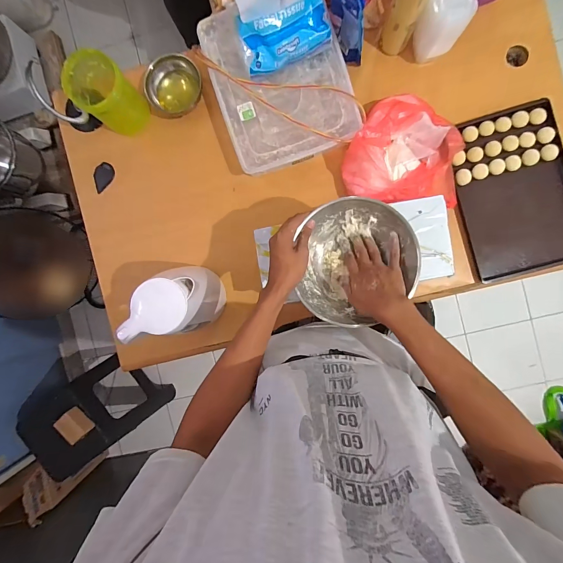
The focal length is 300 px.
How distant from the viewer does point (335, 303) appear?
22.97 inches

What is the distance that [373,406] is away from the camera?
33.8 centimetres

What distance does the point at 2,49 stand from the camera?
118.0 centimetres

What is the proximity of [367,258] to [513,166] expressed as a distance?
1.533 feet

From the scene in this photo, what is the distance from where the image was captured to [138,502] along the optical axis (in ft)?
0.915

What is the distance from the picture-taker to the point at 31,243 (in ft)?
4.249

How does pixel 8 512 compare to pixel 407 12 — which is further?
pixel 8 512

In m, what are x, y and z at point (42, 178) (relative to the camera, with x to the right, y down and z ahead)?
(-1.042, -0.448, 1.328)

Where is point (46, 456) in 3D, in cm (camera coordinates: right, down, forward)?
(-89.0, 66.2, 115.3)

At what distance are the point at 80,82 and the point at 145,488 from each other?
2.563 feet

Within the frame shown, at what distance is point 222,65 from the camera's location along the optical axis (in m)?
0.684

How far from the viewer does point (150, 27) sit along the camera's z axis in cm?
140.0

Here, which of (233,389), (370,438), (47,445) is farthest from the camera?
(47,445)

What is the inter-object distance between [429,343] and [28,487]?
1.481 m

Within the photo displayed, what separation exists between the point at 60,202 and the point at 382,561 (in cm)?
165.5

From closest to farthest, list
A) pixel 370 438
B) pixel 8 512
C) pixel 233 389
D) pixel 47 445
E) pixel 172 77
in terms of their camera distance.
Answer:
1. pixel 370 438
2. pixel 233 389
3. pixel 172 77
4. pixel 47 445
5. pixel 8 512

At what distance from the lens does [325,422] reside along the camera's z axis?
318 millimetres

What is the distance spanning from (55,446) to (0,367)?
0.459 meters

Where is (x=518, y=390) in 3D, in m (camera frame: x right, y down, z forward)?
(1.160, 0.533, 1.494)

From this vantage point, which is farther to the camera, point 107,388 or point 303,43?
point 107,388

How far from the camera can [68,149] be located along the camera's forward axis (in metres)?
0.745

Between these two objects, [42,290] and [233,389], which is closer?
[233,389]

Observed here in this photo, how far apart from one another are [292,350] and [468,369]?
0.242 metres
